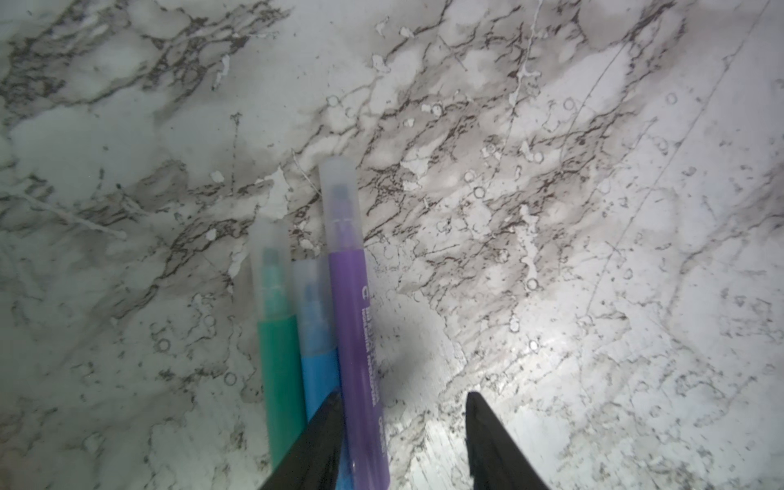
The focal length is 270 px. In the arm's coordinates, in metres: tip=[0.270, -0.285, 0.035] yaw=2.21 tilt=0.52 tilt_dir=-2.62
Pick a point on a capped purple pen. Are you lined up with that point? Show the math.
Capped purple pen: pixel (357, 339)
Where the gripper would land: (397, 373)
Error right in the image ≈ -0.016 m
Error up in the image ≈ 0.017 m
Image right, in the arm's axes = (cos(yaw), sin(yaw)) = (cos(2.21), sin(2.21)) = (-0.597, 0.803)
Image up, in the arm's axes = (-sin(yaw), cos(yaw)) = (-0.803, -0.597)
Move = error right × image right + error up × image up = -0.016 × (-0.597, 0.803) + 0.017 × (-0.803, -0.597) = (-0.004, -0.023) m
Target = tip + move = (0.270, -0.285) + (-0.004, -0.023) = (0.266, -0.308) m
Length of the move = √((-0.004)² + (-0.023)²) = 0.023 m
Lined up (within 0.02 m)? 0.023 ≥ 0.02, so no
